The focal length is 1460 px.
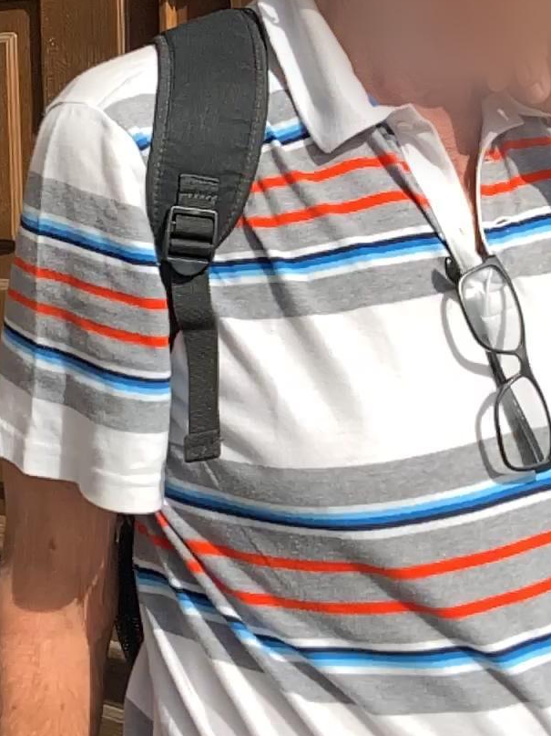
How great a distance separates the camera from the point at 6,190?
254 cm

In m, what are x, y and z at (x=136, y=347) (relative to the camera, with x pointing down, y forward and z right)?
(-0.01, 0.87, -0.08)

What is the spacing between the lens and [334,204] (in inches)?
35.1

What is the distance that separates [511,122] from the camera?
909 mm

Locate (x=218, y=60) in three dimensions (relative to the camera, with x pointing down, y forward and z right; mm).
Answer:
(-189, 887, -36)

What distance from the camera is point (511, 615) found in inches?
34.7

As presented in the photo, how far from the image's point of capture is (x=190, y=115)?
0.87 m

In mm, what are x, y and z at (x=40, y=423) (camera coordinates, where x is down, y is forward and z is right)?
(35, 967, -153)

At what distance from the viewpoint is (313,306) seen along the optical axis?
0.91m

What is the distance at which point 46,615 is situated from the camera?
3.41 feet

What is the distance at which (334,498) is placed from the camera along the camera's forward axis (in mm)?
856

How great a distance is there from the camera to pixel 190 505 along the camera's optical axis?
2.98 ft
